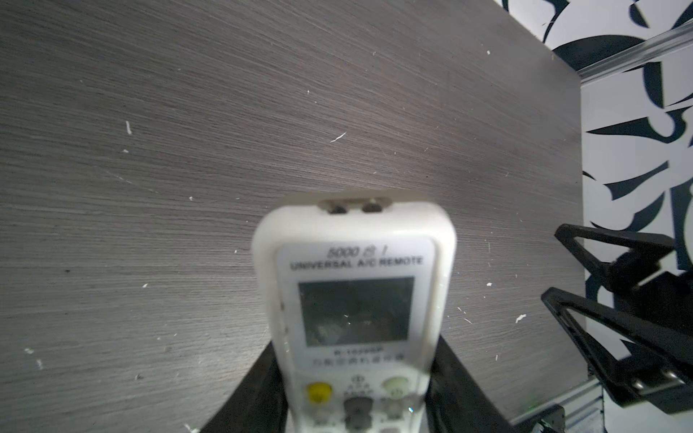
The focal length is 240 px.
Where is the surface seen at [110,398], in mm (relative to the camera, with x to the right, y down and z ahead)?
(-185, 136, 183)

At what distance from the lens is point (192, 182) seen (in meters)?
0.214

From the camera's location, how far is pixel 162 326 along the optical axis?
0.200m

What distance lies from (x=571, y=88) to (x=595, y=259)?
0.582 metres

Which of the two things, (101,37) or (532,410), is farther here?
(532,410)

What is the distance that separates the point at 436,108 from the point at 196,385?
41.8cm

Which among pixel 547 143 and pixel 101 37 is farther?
pixel 547 143

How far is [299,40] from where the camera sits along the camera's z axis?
269 mm

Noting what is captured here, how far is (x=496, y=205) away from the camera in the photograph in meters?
0.431

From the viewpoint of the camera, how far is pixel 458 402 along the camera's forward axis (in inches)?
2.40

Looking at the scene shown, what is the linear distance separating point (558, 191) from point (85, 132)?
76.1 centimetres

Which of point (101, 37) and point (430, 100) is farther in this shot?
point (430, 100)

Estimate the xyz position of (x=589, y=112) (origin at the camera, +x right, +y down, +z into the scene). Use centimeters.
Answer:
(63.4, -24.0, 65.6)

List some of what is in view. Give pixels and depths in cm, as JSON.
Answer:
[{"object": "remote control", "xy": [354, 307], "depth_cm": 6.3}]

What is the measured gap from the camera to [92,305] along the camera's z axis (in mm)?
181

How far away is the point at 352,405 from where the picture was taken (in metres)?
0.077

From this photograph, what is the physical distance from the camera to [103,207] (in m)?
0.186
